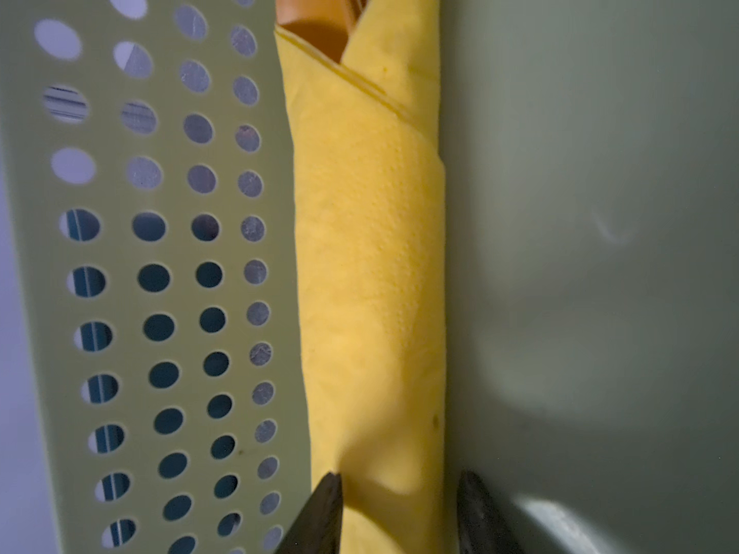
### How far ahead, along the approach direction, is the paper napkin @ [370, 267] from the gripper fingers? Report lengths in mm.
14 mm

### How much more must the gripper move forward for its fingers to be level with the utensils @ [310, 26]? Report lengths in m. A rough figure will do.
0.05 m

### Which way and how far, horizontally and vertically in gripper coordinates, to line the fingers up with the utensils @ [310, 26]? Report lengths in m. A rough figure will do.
Left by 0.02 m, up by 0.11 m

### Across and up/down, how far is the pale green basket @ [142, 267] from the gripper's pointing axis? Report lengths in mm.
Left by 78 mm, up by 47 mm

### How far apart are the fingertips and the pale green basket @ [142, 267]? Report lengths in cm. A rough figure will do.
10 cm

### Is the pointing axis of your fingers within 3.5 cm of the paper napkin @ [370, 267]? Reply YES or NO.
NO

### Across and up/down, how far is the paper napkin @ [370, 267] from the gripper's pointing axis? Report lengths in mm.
Left by 5 mm, up by 57 mm

